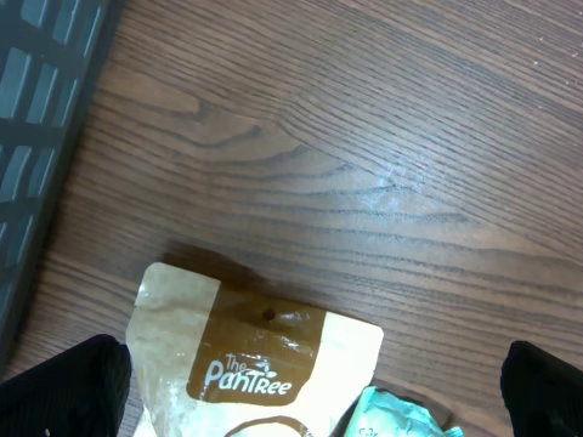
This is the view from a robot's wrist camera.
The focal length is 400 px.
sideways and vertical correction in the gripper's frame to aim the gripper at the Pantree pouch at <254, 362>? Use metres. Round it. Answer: 0.03 metres to the left, then 0.10 metres down
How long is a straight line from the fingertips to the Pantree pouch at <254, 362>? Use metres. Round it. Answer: 0.14 metres
